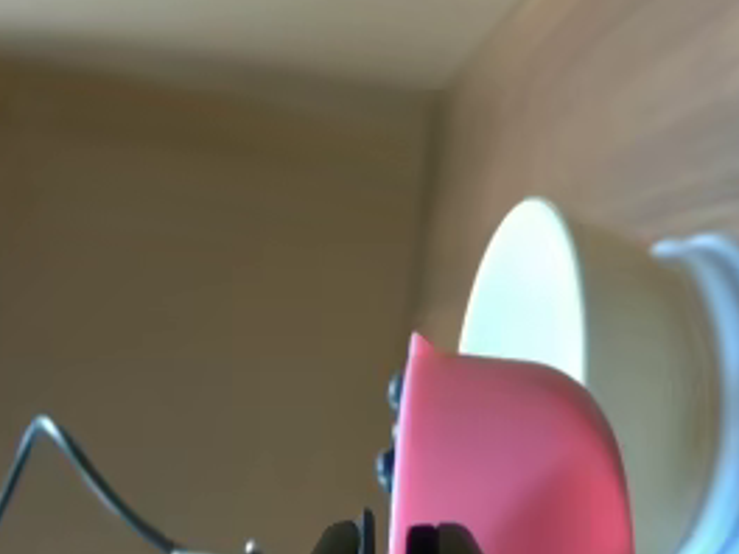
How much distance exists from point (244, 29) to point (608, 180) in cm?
53.4

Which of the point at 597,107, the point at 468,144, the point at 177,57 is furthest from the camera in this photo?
the point at 177,57

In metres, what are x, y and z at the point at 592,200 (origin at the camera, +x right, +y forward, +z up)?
(0.145, 0.584, 0.050)

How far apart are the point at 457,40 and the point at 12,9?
18.93 inches

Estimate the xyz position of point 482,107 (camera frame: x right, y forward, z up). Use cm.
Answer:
(11.5, 90.5, 17.1)

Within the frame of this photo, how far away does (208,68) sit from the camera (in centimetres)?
112.0

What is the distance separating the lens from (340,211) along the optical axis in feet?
3.717

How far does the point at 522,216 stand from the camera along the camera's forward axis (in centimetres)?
39.0

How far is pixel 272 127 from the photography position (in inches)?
44.34

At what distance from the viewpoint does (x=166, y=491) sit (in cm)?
110.2

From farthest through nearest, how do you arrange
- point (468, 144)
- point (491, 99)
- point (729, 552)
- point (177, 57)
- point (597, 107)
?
point (177, 57)
point (468, 144)
point (491, 99)
point (597, 107)
point (729, 552)

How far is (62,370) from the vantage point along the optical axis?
1.101 metres

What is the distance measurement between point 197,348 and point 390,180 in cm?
31.4

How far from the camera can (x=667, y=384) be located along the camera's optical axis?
31.8cm

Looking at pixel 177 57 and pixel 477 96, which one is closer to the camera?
pixel 477 96

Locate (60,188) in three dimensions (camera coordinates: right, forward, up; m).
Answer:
(-0.372, 1.104, 0.108)

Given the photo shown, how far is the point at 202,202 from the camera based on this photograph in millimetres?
1117

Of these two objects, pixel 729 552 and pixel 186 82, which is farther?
pixel 186 82

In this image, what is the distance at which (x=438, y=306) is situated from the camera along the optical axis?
3.276 feet

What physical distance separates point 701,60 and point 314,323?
730mm

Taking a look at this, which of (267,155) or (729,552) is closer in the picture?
(729,552)

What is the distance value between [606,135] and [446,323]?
41.6 centimetres

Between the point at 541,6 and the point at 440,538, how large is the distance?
2.346 ft
